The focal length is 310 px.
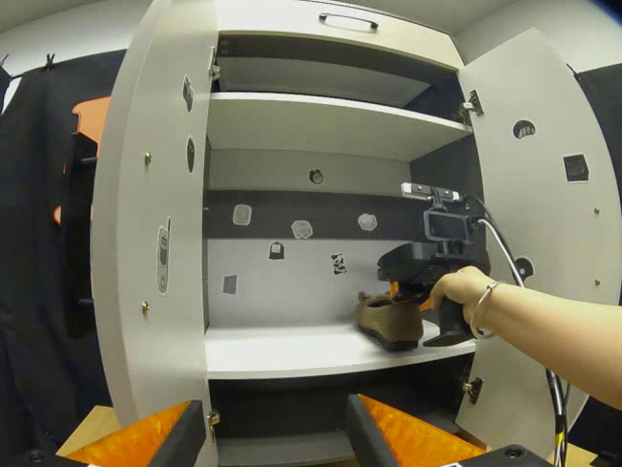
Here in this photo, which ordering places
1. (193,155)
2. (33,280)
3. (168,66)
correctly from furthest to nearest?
1. (33,280)
2. (193,155)
3. (168,66)

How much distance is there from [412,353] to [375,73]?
627 mm

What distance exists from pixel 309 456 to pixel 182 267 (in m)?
0.40

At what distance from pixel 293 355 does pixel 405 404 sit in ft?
1.00

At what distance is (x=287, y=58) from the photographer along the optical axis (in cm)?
52.4

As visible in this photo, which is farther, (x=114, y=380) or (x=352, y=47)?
(x=352, y=47)

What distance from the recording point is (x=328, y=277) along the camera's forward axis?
68.0cm

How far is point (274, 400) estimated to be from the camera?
54.0 centimetres

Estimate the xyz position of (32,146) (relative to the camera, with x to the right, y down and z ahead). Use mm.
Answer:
(-857, -355, 629)

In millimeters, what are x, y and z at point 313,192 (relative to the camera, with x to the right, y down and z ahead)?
(7, -105, 683)

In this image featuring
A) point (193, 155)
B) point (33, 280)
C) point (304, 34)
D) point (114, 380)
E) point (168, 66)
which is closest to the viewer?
point (114, 380)

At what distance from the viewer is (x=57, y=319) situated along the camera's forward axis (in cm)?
64.0

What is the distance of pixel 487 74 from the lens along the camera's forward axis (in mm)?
442

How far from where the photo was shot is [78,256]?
68.3 cm

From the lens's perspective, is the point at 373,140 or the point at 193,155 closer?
the point at 193,155

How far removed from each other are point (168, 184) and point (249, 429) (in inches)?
19.27

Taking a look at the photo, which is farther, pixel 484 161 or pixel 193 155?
pixel 484 161

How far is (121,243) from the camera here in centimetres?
12.3

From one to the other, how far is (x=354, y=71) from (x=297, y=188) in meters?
0.33

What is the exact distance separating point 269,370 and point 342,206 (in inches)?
17.79

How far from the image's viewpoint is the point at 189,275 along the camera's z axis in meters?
0.28

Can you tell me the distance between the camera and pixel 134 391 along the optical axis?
4.46 inches

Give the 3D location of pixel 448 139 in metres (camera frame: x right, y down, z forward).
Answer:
(0.294, -0.228, 0.573)
